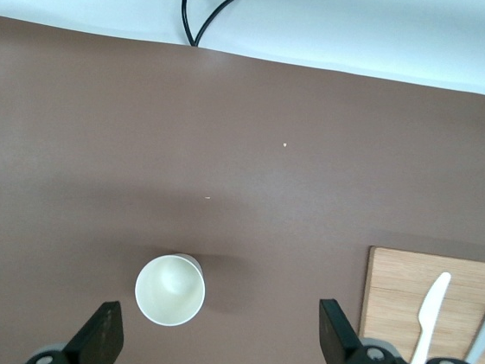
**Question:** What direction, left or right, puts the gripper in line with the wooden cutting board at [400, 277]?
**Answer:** From the hand's current position, the wooden cutting board at [400, 277] is to the right.

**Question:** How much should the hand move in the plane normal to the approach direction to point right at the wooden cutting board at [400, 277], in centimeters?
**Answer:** To line the gripper up with the wooden cutting board at [400, 277] in its own frame, it should move 22.1cm right and 9.3cm down.

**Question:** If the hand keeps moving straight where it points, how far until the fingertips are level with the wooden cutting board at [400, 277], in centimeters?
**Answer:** In the gripper's forward direction, the gap from the tips to the wooden cutting board at [400, 277] measures 26.0cm.

